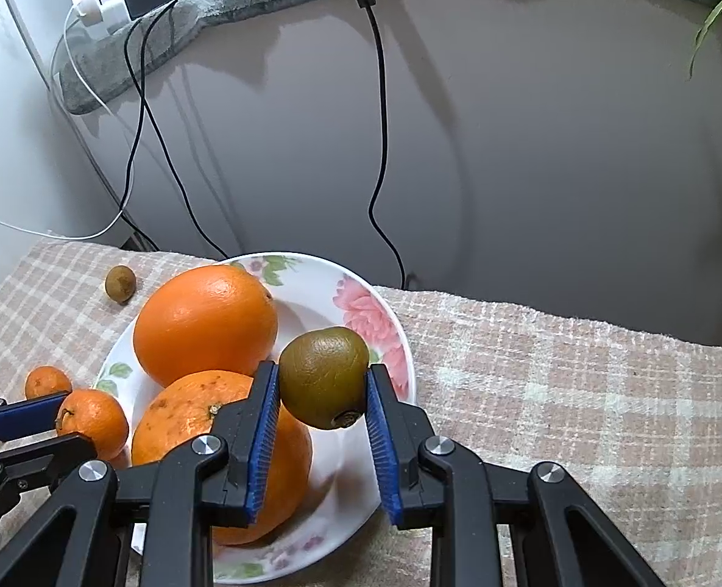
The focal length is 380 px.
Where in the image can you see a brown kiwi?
(325, 379)

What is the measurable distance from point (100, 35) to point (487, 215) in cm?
49.2

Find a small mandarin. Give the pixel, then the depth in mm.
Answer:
(94, 422), 128 mm

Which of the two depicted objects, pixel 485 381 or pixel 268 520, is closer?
pixel 268 520

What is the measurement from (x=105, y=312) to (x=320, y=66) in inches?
10.87

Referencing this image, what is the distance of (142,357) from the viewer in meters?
0.164

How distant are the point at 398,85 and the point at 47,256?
45.0 cm

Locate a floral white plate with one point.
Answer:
(376, 309)

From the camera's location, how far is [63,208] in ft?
1.405

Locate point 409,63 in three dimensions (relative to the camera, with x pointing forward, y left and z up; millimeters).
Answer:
(246, -41, 173)

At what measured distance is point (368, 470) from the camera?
13.7cm

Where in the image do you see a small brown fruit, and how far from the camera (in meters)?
(120, 283), 0.257 meters

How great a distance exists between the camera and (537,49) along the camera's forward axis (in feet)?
0.661

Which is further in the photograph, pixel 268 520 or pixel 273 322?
pixel 273 322

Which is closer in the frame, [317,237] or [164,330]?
[164,330]

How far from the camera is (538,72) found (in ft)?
0.706

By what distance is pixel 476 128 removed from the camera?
27.2 centimetres

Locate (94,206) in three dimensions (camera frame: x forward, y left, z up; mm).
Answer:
(485, 428, 139)

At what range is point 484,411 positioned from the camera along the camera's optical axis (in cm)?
17.2

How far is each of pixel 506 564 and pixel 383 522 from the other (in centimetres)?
6.0

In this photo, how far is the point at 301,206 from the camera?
409mm
